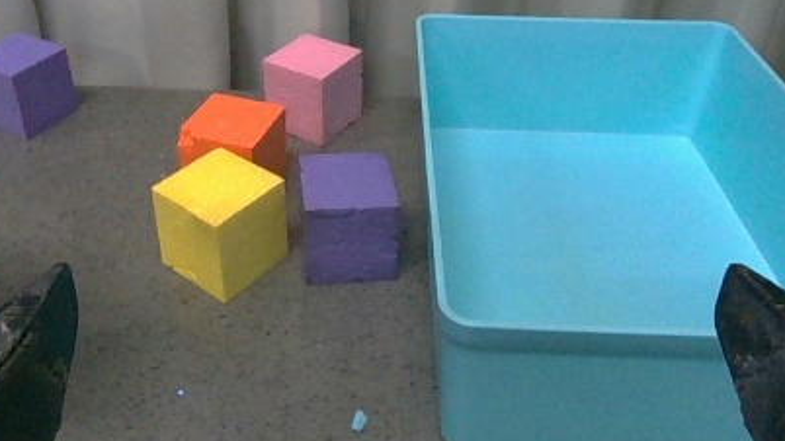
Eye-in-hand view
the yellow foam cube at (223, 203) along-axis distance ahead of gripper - 12 inches
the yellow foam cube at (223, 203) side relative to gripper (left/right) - left
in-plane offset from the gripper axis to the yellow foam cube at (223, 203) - left 3 inches, down 8 inches
